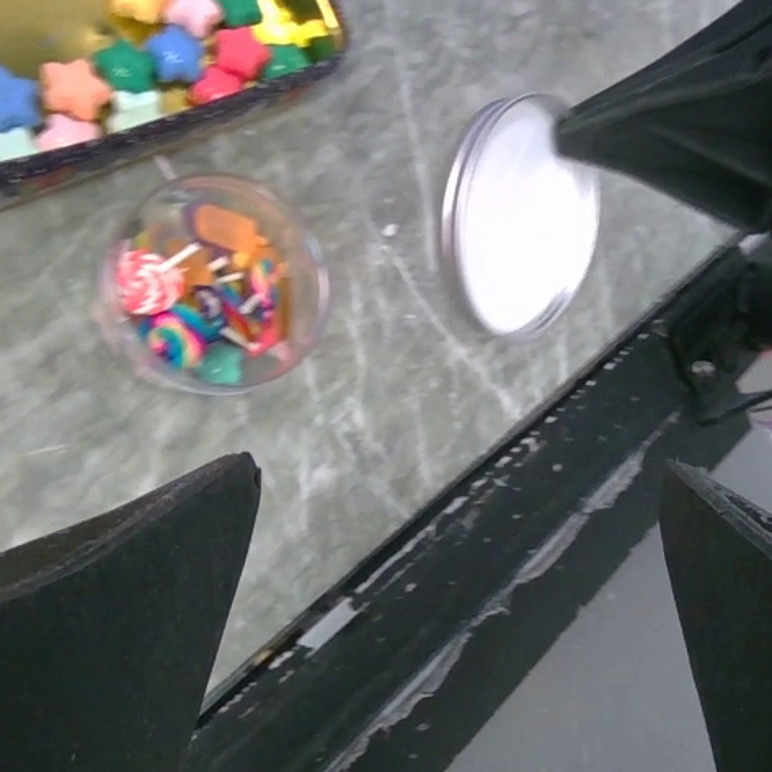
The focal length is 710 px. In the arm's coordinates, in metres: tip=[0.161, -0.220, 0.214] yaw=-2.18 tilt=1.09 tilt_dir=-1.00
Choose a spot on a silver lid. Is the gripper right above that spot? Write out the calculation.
Silver lid: at (521, 203)
Where the gripper would land: (201, 453)
Gap right in the picture ~ 0.068 m
Gap up in the picture ~ 0.090 m
Picture right, in the arm's axes = (cos(yaw), sin(yaw)) = (cos(-2.18), sin(-2.18)) = (-0.572, -0.820)
Picture up, in the arm's axes = (-sin(yaw), cos(yaw)) = (0.820, -0.572)
Move = gap right * picture right + gap up * picture up = 0.068 * (-0.572, -0.820) + 0.090 * (0.820, -0.572) = (0.035, -0.107) m
Target = tip + move = (0.161, -0.220) + (0.035, -0.107) = (0.196, -0.327) m
Length of the move = sqrt(0.035**2 + (-0.107)**2) = 0.113 m
Lined up (within 0.02 m)? 0.113 >= 0.02, so no
